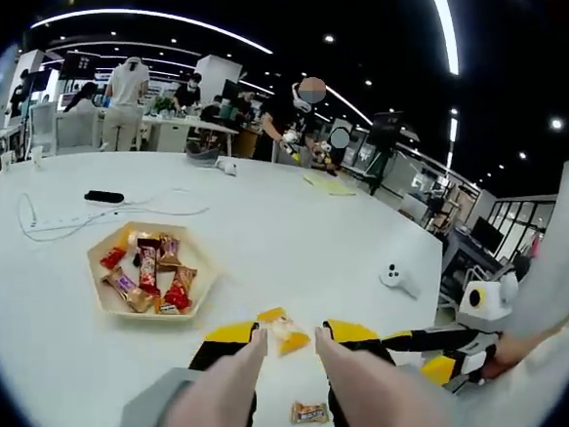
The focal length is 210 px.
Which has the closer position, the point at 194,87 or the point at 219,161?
the point at 219,161

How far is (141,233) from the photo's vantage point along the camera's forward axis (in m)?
0.278

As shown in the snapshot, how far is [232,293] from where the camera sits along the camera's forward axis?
0.954 ft

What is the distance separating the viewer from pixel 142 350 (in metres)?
0.152

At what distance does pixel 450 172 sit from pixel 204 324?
654.3cm

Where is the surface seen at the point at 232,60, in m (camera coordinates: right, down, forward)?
(-1.406, -4.174, 4.375)

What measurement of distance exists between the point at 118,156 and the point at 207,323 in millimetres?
807

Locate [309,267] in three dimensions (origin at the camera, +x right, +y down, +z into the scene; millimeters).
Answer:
(54, 114, 424)

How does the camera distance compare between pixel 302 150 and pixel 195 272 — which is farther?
pixel 302 150

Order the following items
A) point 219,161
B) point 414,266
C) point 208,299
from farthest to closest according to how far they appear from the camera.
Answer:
point 219,161, point 414,266, point 208,299

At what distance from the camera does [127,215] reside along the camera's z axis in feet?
1.151

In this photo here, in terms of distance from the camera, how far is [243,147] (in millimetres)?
4479

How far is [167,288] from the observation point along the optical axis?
24.6cm

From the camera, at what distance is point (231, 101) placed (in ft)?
11.119

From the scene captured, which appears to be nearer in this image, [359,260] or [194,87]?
[359,260]

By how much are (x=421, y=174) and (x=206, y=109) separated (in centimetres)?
570.6

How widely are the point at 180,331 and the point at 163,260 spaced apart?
0.115 m

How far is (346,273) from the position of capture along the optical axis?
0.446 metres

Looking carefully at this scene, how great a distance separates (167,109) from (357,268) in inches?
121.08

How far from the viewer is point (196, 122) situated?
280.2cm

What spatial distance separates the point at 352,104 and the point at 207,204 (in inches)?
225.34

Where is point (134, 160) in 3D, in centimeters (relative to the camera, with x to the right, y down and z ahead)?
(-59.4, -22.0, 64.3)

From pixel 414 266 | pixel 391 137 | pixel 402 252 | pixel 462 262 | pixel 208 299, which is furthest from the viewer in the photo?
pixel 462 262
